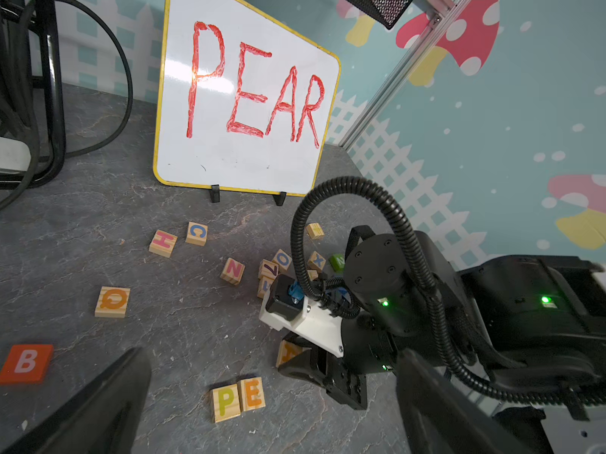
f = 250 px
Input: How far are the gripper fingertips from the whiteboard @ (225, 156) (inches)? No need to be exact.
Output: About 16 in.
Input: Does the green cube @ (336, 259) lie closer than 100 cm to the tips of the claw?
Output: Yep.
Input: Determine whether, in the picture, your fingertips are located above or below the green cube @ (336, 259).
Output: Below.
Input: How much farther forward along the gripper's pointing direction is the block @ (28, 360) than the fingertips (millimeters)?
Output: About 92 mm.
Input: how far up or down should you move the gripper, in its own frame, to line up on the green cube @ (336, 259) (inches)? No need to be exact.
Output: Down by 8 in.
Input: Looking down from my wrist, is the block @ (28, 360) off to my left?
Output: Yep.
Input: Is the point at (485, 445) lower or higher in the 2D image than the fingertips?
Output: Lower.
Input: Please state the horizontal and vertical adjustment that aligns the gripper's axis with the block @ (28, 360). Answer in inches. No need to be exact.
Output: Left by 9 in and down by 5 in.
